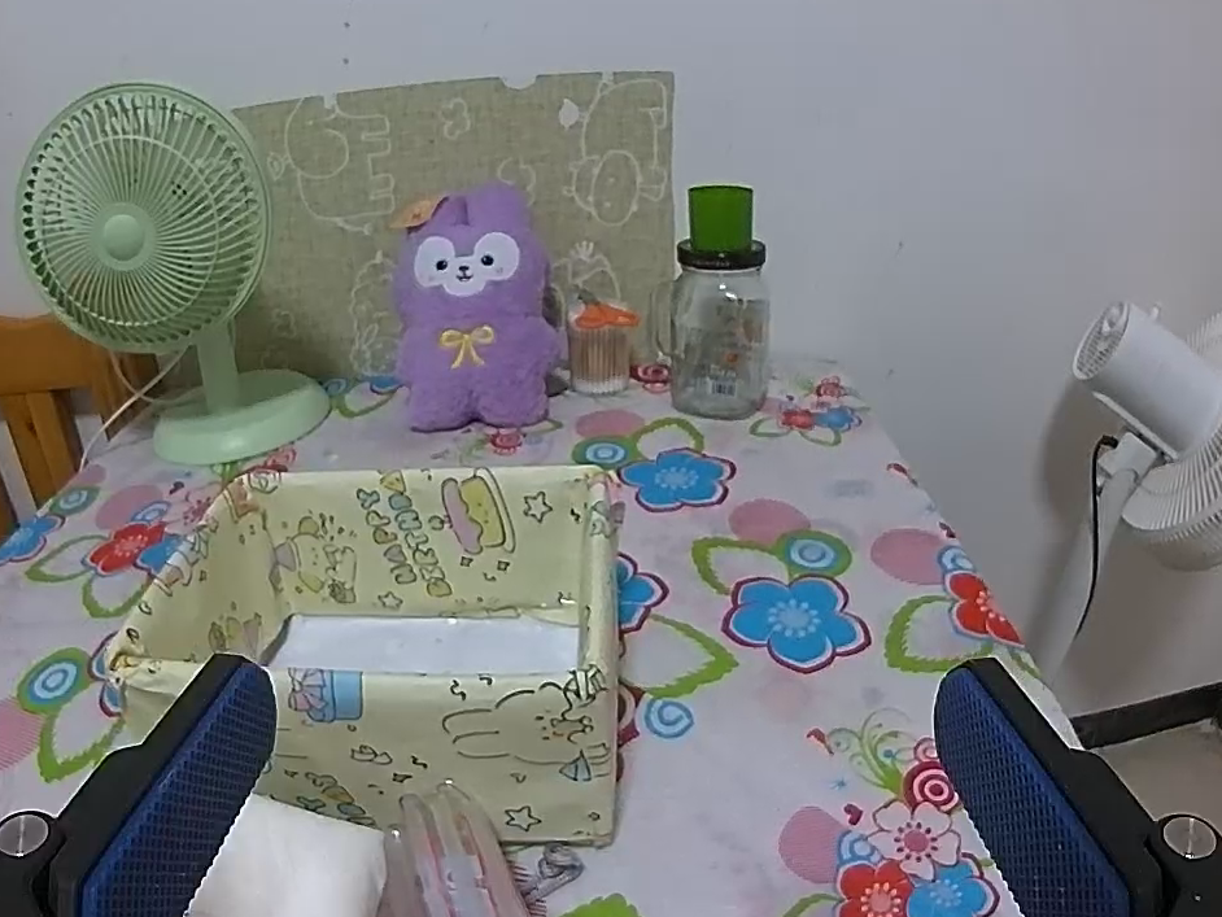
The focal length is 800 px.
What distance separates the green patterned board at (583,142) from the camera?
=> 70.5 centimeters
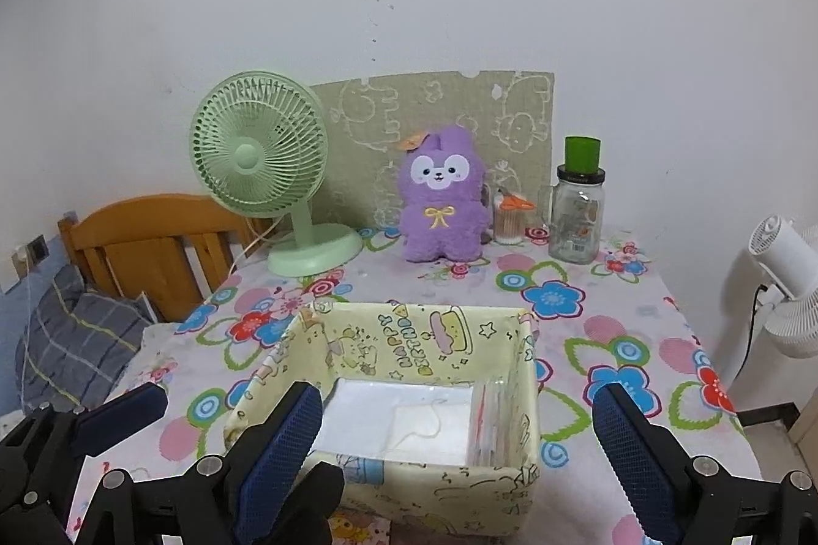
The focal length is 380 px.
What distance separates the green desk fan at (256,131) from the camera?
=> 40.9 centimeters
